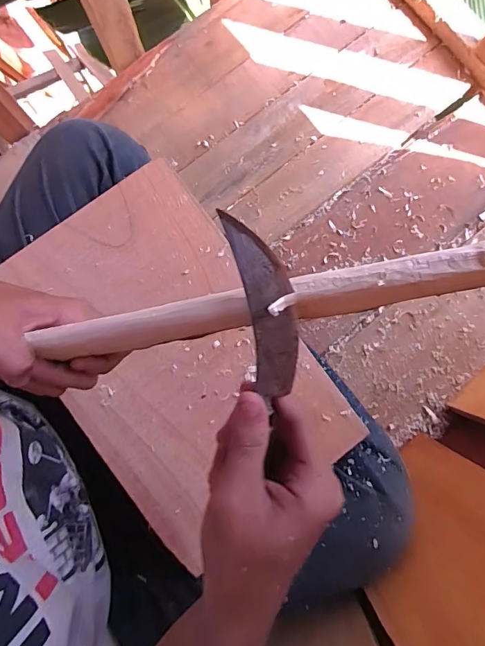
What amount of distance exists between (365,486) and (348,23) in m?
0.685

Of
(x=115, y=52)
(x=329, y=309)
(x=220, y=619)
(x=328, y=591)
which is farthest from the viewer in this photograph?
(x=115, y=52)

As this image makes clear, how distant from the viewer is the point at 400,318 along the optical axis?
0.632 m

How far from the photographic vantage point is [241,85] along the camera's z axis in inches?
25.50

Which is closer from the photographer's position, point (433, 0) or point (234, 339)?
point (234, 339)

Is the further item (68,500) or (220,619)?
(68,500)

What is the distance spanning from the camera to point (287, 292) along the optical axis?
0.214m

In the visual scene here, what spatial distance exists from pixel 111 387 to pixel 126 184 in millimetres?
190

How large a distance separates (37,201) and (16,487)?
0.257 m

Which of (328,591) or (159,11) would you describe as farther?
(159,11)

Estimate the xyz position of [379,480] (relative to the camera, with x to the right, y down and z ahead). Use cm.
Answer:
(13.0, 14.2, 42.9)

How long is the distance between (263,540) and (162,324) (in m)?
0.122

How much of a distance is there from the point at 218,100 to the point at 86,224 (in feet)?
1.216

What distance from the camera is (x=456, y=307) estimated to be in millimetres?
628

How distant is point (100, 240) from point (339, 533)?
0.348 meters

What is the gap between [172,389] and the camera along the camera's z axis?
1.351 feet

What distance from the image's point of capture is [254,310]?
0.717 ft

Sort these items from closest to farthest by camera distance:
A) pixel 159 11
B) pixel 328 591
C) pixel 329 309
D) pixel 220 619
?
pixel 329 309 → pixel 220 619 → pixel 328 591 → pixel 159 11

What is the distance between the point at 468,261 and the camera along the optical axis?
7.36 inches

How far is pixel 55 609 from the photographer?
0.324 metres

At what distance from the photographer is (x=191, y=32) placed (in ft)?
2.109

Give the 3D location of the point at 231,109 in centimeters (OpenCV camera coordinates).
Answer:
(-1.8, -34.5, 64.6)

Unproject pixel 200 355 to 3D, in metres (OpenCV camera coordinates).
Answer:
(-0.038, 0.026, 0.411)
